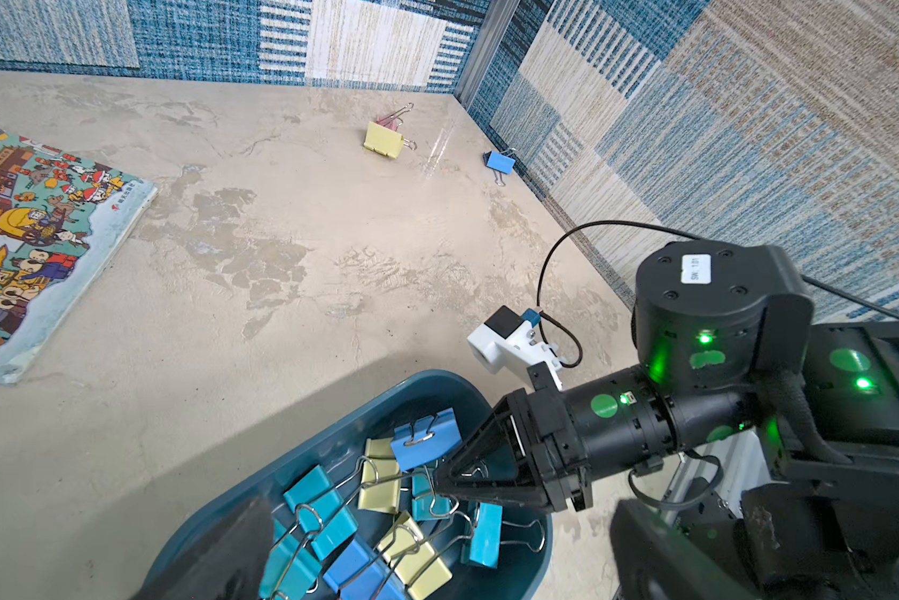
measured fingertip distance to the yellow clip at (379,498)	20.8 cm
lateral correction for the blue clip at (422,439)	left 1.9 cm
the blue clip at (422,439) depth along approach from fingertips	14.6 cm
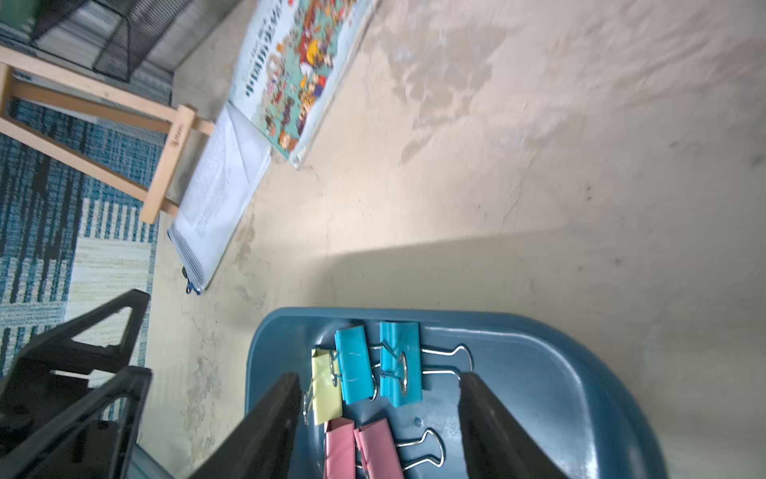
measured fingertip distance to the pink clip at (373,436)	14.0 cm
lateral correction for the blue clip at (357,388)	left 1.8 cm
the blue clip at (357,388) depth along approach from fingertips	7.7 cm
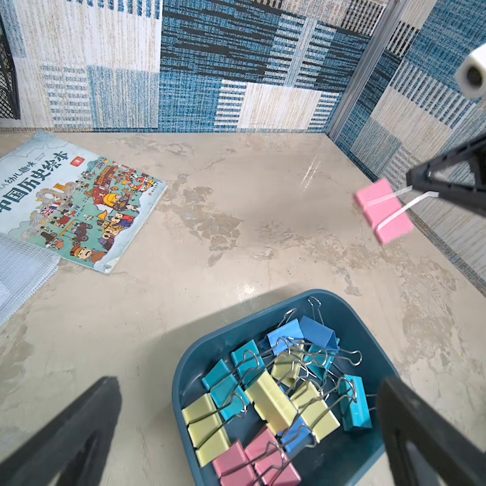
measured fingertip distance to the yellow clip at (274,407)	21.5 cm
lateral correction for the blue clip at (355,412)	right 12.0 cm
the blue clip at (355,412) depth along approach from fingertips	13.3 cm
